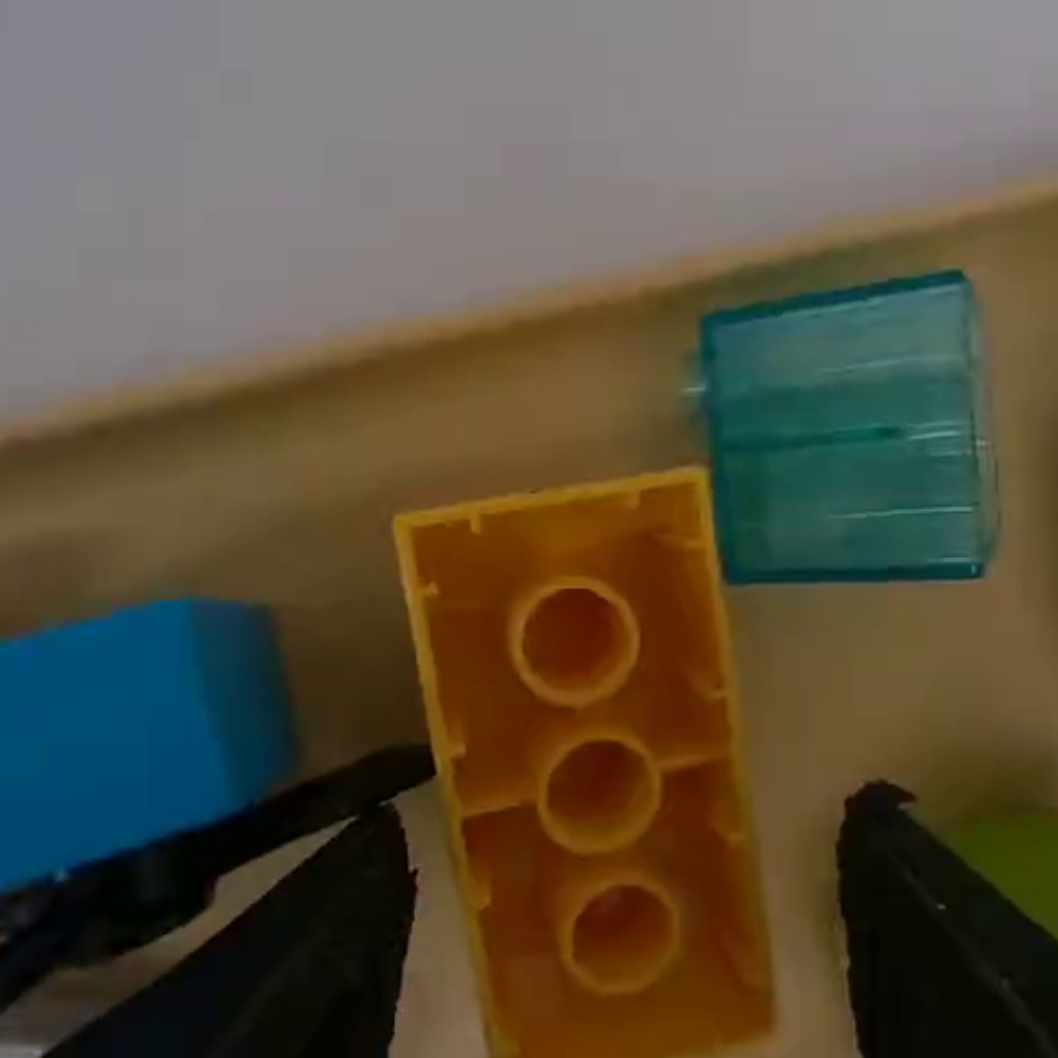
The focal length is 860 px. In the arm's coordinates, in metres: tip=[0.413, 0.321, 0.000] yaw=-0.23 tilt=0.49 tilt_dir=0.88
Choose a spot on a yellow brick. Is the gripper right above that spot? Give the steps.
Yellow brick: pixel (600, 761)
Going straight down, the gripper lands at: (629, 849)
Gap right in the picture ≈ -0.004 m
Gap up in the picture ≈ 0.011 m
Picture right, in the arm's axes = (cos(yaw), sin(yaw)) = (cos(-0.23), sin(-0.23)) = (0.974, -0.228)
Picture up, in the arm's axes = (-sin(yaw), cos(yaw)) = (0.228, 0.974)
Move = gap right × picture right + gap up × picture up = -0.004 × (0.974, -0.228) + 0.011 × (0.228, 0.974) = (-0.001, 0.012) m
Target = tip + move = (0.413, 0.321) + (-0.001, 0.012) = (0.412, 0.333) m
Distance to move = √((-0.001)² + 0.012²) = 0.012 m
Lined up (within 0.02 m)? 0.012 < 0.02, so yes
